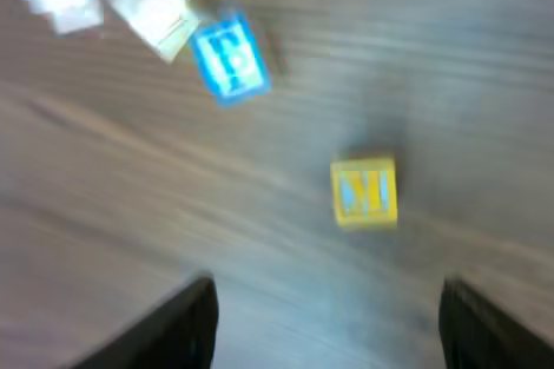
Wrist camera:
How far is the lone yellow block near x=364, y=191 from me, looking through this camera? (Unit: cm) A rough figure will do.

Approx. 19 cm.

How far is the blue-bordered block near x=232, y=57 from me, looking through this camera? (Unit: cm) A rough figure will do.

Approx. 20 cm.

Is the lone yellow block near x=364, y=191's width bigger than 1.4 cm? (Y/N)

Y.

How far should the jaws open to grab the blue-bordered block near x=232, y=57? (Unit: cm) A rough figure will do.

Approx. 3 cm.

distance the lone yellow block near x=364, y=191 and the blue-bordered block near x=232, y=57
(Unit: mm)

Approx. 96 mm.

